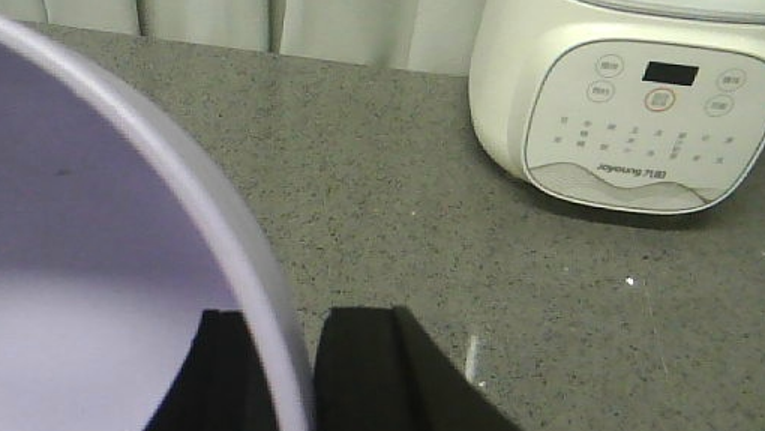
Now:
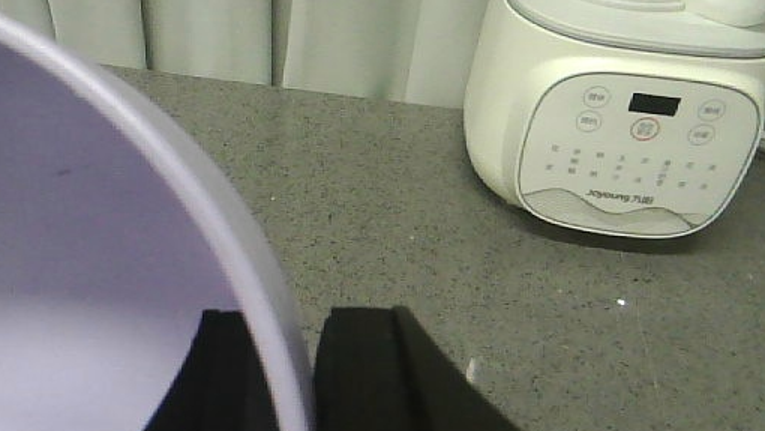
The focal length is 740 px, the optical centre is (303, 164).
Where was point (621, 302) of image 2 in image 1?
[630, 281]
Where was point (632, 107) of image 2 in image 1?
[646, 76]
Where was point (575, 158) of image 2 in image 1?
[585, 130]
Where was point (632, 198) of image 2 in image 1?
[644, 173]
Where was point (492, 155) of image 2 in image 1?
[498, 126]
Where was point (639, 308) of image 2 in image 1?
[649, 288]
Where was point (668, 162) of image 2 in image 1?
[682, 135]
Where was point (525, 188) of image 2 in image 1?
[532, 162]
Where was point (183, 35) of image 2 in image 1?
out of view
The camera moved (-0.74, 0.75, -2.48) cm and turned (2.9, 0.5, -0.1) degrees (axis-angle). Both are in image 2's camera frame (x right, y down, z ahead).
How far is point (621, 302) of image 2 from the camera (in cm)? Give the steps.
Same point in image 1: (630, 281)
Lens distortion: small
With the camera's turn undone = (630, 281) rotated by (-2.9, -0.5, 0.1) degrees = (625, 320)
Disparity in y = 320 − 302 = 18 px
Pixels from centre = 320 − 164 = 156 px
Depth = (focal length × move down − pixels from centre × move ahead) ÷ disparity = (740 × 0.75 − 156 × (-2.48)) ÷ 18 = (555 − (-386.88)) ÷ 18 = 941.88 ÷ 18 = 52.3 cm
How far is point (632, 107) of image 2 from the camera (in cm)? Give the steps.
Same point in image 1: (646, 76)
Lens distortion: small
With the camera's turn undone = (646, 76) rotated by (-2.9, -0.5, 0.1) degrees = (637, 115)
Disparity in y = 115 − 107 = 8 px, too small to triangulate
Depth ≈ 49.7 cm
